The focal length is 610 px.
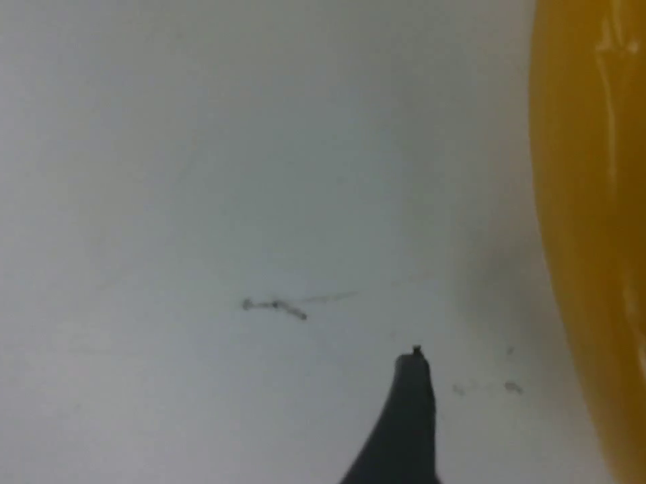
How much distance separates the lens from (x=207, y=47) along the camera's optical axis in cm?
15.0

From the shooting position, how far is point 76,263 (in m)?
0.160

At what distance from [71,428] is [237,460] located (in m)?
0.045

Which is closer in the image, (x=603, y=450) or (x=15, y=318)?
(x=603, y=450)

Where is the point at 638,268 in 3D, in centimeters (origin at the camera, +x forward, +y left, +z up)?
(11.7, -6.2, -0.5)

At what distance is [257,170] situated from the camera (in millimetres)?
153

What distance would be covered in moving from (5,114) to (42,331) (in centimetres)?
5.5

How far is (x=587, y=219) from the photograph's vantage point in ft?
0.392

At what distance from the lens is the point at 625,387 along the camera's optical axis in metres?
0.126

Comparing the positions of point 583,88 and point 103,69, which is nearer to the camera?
point 583,88

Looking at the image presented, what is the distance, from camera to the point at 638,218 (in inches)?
4.52

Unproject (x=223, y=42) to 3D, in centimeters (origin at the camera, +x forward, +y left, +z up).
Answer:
(15.0, 2.4, 4.8)

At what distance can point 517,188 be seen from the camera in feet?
0.489

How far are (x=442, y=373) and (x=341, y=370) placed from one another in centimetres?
2.6

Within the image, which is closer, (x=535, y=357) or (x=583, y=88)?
(x=583, y=88)

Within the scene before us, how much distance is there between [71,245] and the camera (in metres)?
0.159

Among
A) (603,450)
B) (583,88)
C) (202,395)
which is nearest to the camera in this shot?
(583,88)

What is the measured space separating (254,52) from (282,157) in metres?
0.026

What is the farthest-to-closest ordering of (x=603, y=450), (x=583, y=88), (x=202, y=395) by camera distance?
1. (x=202, y=395)
2. (x=603, y=450)
3. (x=583, y=88)

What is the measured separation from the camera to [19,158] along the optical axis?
15.7cm

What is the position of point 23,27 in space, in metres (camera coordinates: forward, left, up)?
(0.153, 0.072, 0.052)

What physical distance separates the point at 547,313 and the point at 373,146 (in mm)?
61
